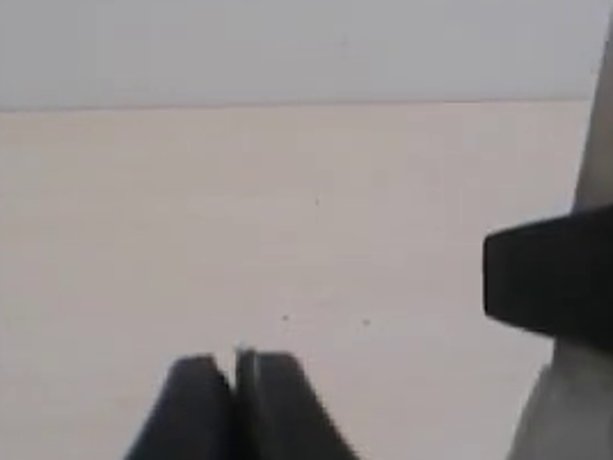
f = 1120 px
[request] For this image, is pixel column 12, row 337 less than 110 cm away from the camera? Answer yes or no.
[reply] Yes.
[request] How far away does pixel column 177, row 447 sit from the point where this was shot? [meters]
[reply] 0.096 m or so.
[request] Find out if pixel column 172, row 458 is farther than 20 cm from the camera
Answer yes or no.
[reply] No.
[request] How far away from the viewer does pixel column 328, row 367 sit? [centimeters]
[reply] That's 49.8 cm.
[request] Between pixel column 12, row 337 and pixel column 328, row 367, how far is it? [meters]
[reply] Best guess: 0.138 m.
